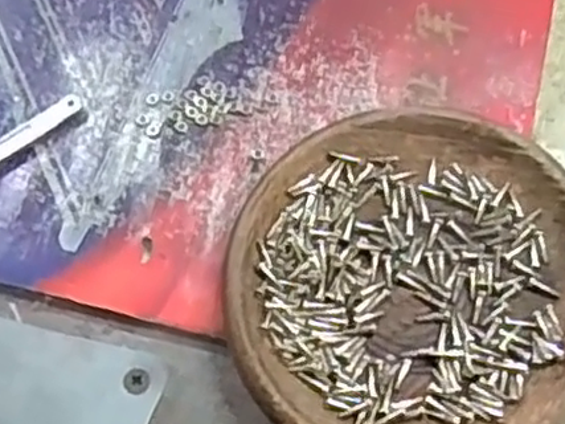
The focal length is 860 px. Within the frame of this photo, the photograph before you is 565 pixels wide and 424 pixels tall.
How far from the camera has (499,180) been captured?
0.917ft

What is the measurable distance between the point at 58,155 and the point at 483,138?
14.0 cm

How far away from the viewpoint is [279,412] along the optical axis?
244 mm

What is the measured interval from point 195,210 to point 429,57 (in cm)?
9.8

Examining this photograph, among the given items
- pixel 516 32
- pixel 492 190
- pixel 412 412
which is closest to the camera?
pixel 412 412

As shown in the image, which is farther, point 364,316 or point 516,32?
point 516,32

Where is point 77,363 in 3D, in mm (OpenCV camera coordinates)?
(-61, 45, 258)

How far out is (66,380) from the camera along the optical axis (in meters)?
0.256

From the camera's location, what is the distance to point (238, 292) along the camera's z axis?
0.257 m

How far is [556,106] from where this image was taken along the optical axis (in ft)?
0.977

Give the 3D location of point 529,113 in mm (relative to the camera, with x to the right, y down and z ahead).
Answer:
(85, -34, 296)

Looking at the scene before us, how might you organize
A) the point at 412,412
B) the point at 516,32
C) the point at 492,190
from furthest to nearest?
the point at 516,32 > the point at 492,190 > the point at 412,412

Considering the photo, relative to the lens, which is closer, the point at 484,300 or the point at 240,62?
the point at 484,300

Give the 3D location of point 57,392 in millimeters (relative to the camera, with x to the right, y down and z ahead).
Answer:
(-67, 54, 255)

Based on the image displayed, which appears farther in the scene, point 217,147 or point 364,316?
point 217,147

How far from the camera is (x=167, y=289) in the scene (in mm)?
273

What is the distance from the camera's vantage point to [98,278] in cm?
27.4

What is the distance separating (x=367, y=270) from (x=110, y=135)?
97mm

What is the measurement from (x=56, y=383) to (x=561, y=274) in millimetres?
157

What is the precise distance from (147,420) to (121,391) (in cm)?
1.2

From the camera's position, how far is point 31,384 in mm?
256

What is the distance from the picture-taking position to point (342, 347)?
0.259 m

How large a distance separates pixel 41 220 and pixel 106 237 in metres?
0.022
